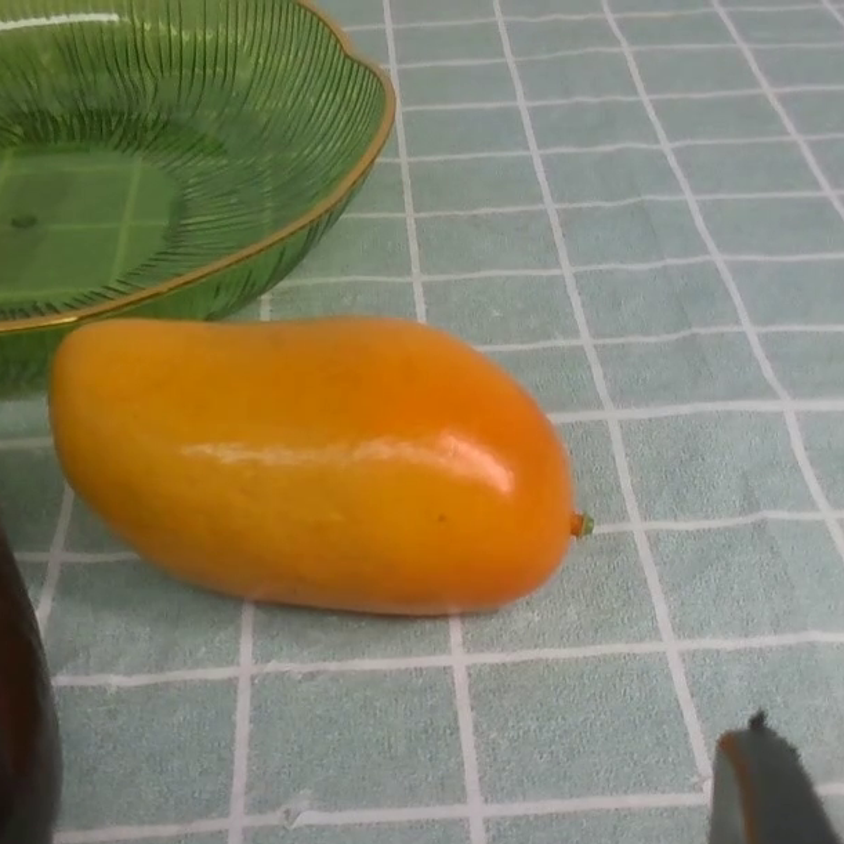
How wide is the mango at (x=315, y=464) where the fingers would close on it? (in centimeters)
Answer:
6.3 cm.
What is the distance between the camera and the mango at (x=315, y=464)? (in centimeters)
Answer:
25.3 cm.
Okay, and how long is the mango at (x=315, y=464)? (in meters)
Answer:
0.110 m.
